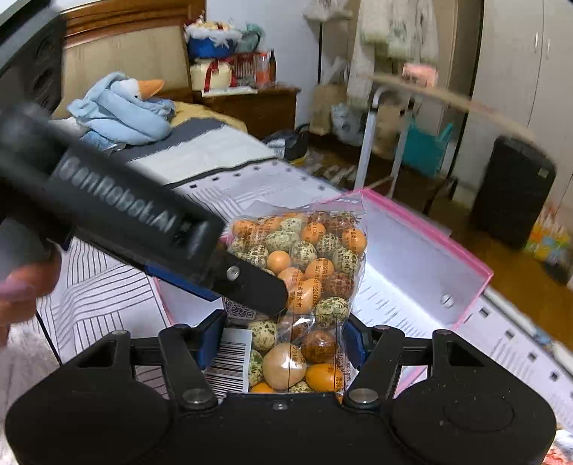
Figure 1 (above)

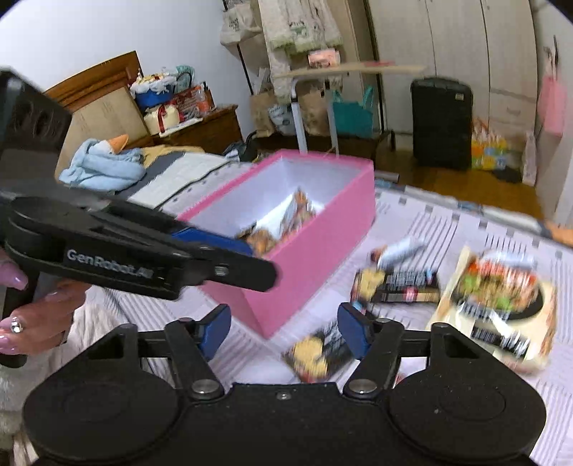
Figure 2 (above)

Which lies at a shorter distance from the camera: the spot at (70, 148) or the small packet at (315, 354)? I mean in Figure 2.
The small packet at (315, 354).
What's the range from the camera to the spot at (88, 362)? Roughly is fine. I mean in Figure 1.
Approximately 62 mm.
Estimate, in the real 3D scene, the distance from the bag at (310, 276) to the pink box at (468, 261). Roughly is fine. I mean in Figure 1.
Approximately 226 mm.
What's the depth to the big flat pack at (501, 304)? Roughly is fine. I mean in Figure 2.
Approximately 224 mm.
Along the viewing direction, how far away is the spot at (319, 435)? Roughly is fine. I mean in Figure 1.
Approximately 43 mm.
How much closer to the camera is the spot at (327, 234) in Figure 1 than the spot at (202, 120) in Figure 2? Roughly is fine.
1036 mm.
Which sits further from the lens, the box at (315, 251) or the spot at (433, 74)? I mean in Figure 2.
The spot at (433, 74).
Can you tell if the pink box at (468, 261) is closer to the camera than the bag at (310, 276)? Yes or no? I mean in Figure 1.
No.
